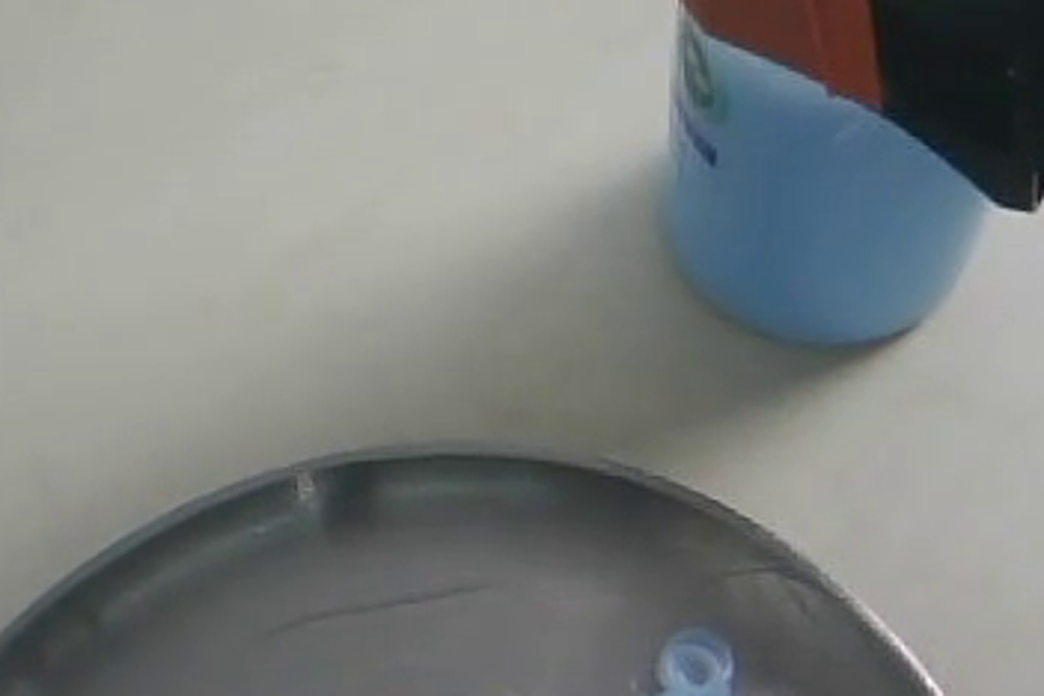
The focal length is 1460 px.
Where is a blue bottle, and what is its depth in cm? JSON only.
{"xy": [816, 221], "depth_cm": 34.0}
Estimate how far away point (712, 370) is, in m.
0.388
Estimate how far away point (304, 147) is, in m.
0.416
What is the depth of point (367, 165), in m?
0.414
